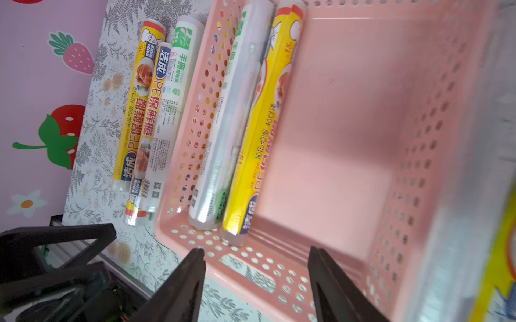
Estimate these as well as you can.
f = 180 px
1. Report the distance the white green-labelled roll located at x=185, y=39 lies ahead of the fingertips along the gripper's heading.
The along-axis distance from the fingertips to the white green-labelled roll located at x=185, y=39 works out to 287 millimeters.
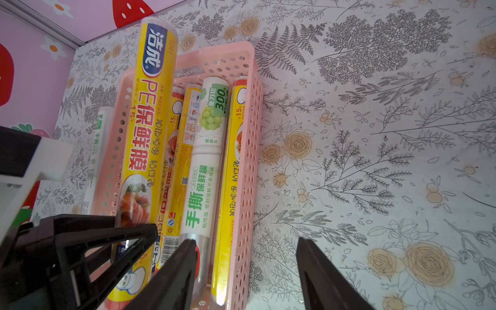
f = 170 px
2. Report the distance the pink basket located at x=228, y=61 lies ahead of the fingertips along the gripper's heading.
The along-axis distance from the fingertips to the pink basket located at x=228, y=61 works out to 217 millimeters.
